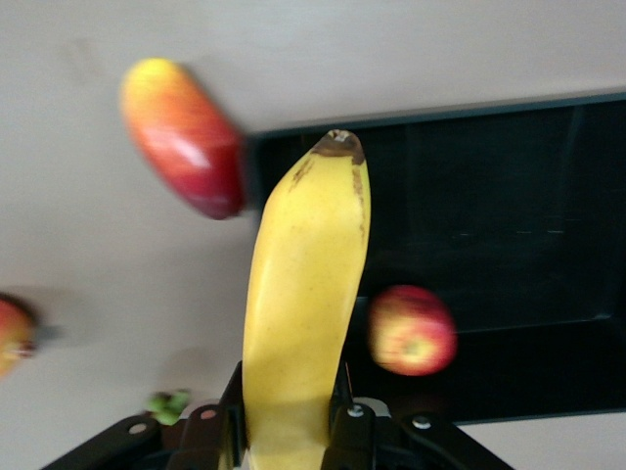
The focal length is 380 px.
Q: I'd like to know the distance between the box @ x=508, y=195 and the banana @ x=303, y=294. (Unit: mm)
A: Approx. 272 mm
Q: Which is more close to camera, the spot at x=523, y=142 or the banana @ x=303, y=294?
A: The banana @ x=303, y=294
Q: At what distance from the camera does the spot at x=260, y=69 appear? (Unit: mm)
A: Approx. 281 mm
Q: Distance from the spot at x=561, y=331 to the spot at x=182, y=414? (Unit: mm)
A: Approx. 403 mm
